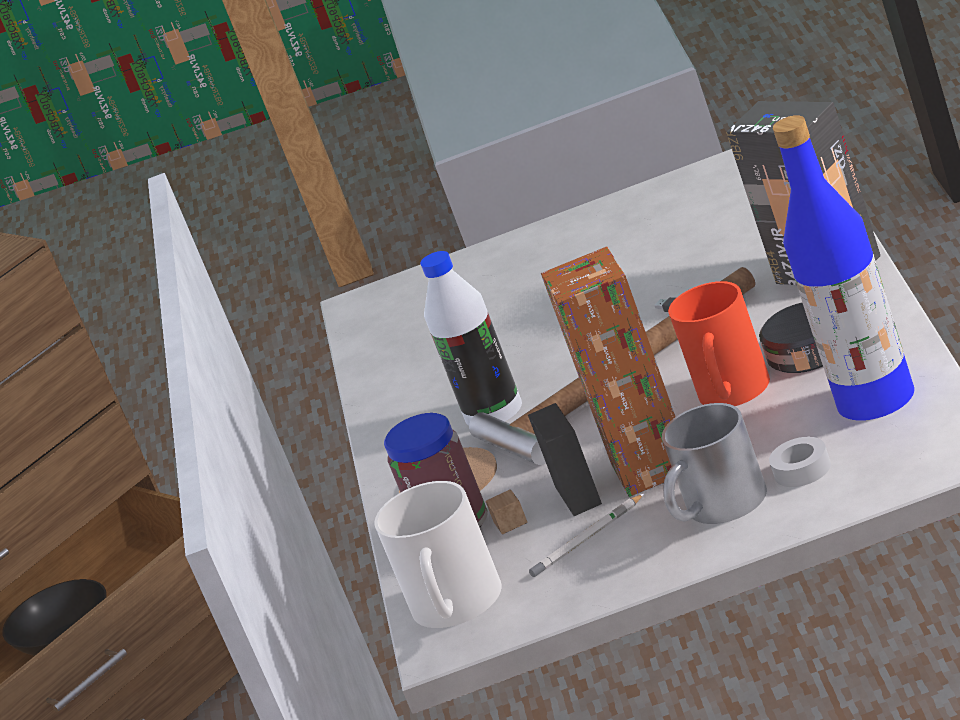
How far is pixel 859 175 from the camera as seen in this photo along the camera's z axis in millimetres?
5308

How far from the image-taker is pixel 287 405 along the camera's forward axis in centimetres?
527.9

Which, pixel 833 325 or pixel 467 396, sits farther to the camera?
pixel 467 396

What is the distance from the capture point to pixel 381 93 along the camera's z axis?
6354mm

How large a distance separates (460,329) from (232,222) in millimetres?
3046

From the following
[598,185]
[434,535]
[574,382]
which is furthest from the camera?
[598,185]

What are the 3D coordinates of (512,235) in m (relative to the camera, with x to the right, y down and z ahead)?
(0.037, -0.142, 3.455)

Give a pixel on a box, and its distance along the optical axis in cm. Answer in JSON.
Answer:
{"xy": [614, 365], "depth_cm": 282.1}

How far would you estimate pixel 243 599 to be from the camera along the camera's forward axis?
2.738 metres

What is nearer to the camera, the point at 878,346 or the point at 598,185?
the point at 878,346

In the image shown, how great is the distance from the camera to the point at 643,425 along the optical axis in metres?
2.854

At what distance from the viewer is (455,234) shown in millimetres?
5646

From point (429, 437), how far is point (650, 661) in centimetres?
144.7

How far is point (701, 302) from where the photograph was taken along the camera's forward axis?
2.986 metres

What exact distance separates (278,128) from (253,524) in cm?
251.3

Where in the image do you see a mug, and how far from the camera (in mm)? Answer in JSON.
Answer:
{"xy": [438, 554], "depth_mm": 2755}

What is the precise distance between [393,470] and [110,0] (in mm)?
3581

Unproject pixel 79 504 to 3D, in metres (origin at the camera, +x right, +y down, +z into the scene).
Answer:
(-0.597, 0.215, 4.522)

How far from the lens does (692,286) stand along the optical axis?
3205 mm
